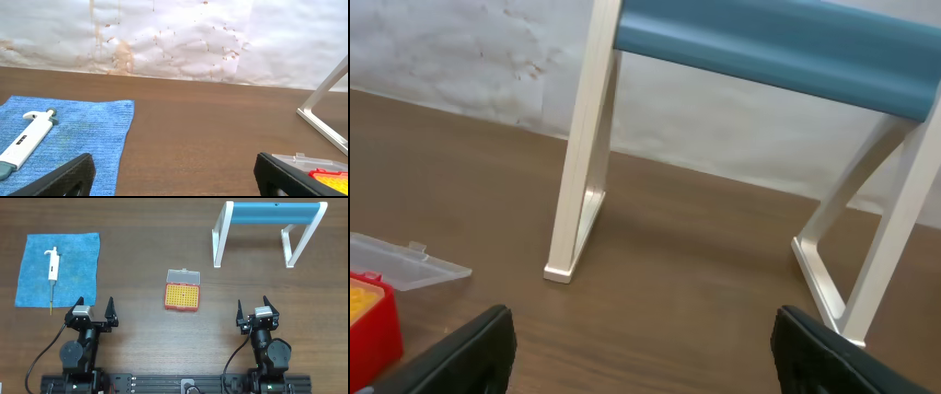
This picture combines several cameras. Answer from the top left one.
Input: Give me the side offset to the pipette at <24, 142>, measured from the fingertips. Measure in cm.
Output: 24.8 to the left
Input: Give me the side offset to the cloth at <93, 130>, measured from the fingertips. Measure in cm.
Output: 16.5 to the left
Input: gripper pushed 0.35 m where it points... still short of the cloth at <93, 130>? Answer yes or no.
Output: No.
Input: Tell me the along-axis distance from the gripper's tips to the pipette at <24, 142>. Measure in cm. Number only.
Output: 13.8
